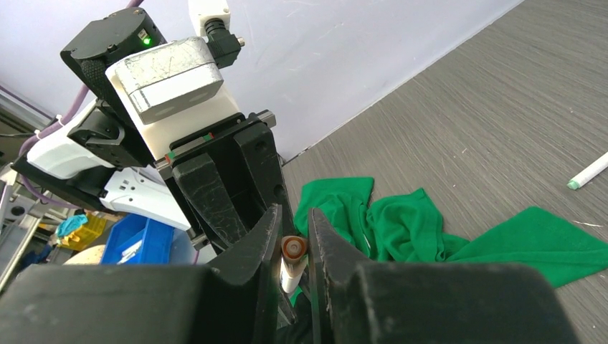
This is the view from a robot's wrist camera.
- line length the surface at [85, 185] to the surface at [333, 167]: 439 mm
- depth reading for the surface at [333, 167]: 659 mm
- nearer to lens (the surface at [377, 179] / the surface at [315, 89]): The surface at [377, 179]
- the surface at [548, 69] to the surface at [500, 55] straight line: 92 mm
